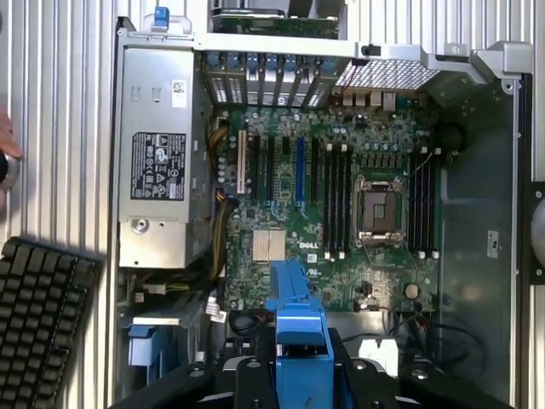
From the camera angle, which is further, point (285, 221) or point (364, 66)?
point (285, 221)

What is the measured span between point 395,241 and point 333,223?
9.2cm

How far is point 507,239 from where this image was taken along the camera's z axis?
0.355m

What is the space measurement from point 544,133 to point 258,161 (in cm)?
45.3

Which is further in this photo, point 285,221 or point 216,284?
point 285,221

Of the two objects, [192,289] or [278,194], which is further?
[278,194]

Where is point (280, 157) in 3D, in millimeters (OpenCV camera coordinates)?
(12, -72, 474)

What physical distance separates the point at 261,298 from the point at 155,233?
0.687 feet

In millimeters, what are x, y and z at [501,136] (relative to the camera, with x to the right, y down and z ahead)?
(249, -78, 360)

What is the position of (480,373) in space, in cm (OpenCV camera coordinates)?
(24.8, 19.6, 39.4)

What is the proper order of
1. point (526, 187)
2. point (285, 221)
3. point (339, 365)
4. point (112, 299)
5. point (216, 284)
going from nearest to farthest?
point (339, 365) < point (112, 299) < point (526, 187) < point (216, 284) < point (285, 221)

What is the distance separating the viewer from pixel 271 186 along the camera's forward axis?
46.6 centimetres

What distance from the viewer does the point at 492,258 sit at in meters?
0.377

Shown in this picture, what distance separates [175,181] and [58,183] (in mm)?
270

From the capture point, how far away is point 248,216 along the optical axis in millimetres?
470

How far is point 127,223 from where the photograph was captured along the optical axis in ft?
1.040

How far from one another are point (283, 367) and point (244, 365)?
0.039ft

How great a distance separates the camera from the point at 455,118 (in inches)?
17.82

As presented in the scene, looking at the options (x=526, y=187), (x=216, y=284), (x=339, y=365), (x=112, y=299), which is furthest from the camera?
(x=216, y=284)

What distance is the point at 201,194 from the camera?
14.92 inches

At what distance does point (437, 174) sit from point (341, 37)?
0.246 m

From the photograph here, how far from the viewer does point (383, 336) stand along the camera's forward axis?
403mm

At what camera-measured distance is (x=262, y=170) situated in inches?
18.55
